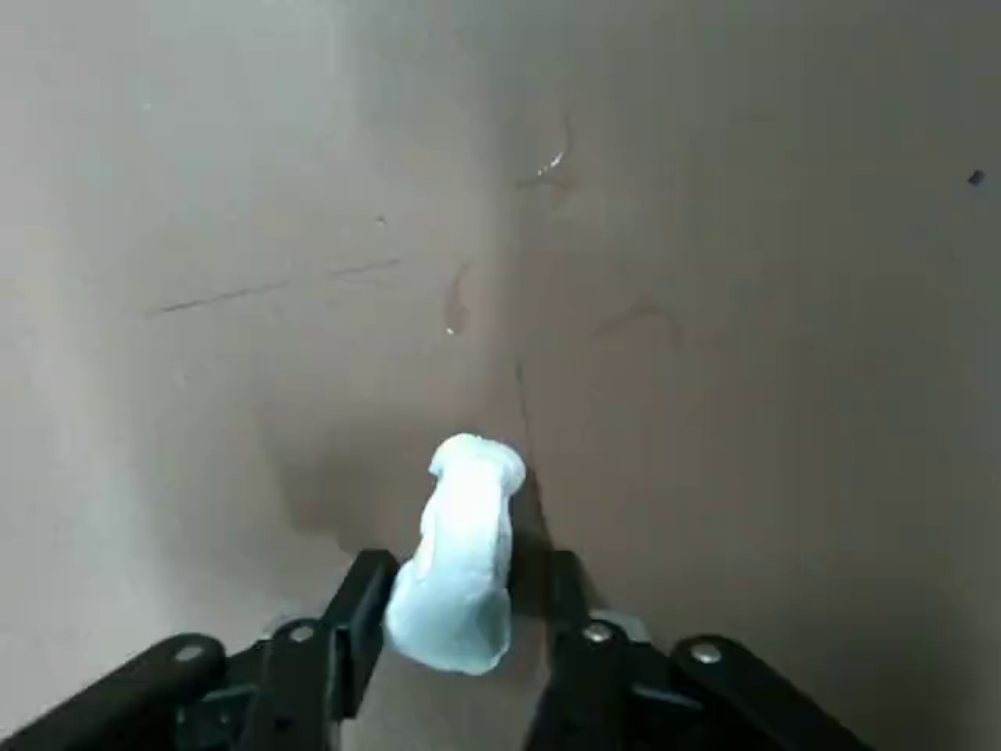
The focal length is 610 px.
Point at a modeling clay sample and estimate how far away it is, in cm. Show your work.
Pixel: (457, 562)
Endpoints: (436, 670), (499, 441)
Apparent size = sqrt((499 - 436)**2 + (670 - 441)**2) = 238 px
Actual size ~ 5.3 cm
Depth = focal length * actual size / apparent size = 610 * 5.3 / 238 = 13.6 cm
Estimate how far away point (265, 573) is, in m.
0.157
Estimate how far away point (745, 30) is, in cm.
13.4
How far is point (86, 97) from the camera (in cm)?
13.8
